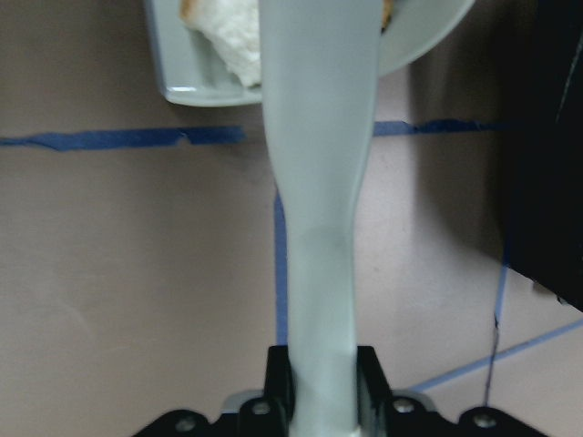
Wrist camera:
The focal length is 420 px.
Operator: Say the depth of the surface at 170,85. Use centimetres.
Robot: 22.7
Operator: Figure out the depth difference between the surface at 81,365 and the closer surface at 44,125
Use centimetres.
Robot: 3.9
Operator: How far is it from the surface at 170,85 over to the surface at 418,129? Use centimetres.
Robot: 18.3
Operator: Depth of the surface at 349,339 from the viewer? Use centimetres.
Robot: 14.4
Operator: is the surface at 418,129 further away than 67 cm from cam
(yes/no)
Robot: No.
